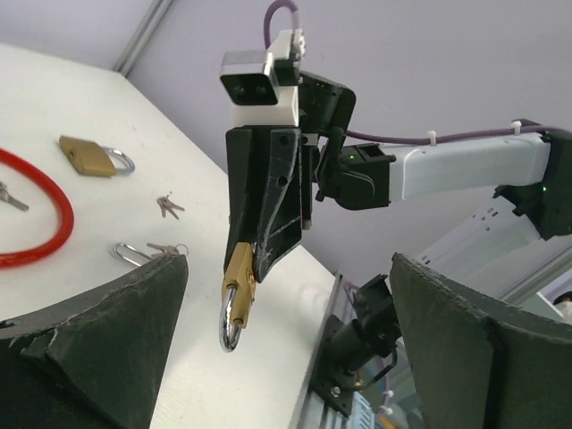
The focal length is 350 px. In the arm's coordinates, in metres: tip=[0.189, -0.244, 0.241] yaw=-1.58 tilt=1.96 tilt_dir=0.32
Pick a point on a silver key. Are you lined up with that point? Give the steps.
Silver key: at (4, 196)
Spot straight below the gripper: below the picture
Offset right in the picture ≈ -0.202 m
Offset up in the picture ≈ 0.197 m
Picture right, in the arm's axes = (cos(yaw), sin(yaw)) = (cos(-1.58), sin(-1.58)) = (-0.009, -1.000)
Picture up, in the arm's axes = (-sin(yaw), cos(yaw)) = (1.000, -0.009)
Move = offset right · picture right + offset up · picture up = -0.202 · (-0.009, -1.000) + 0.197 · (1.000, -0.009) = (0.199, 0.200) m
Goal = tip + move = (0.189, -0.244) + (0.199, 0.200) = (0.388, -0.044) m
Distance to move = √(0.199² + 0.200²) = 0.282 m
Lined up (within 0.02 m)? 0.282 ≥ 0.02, so no
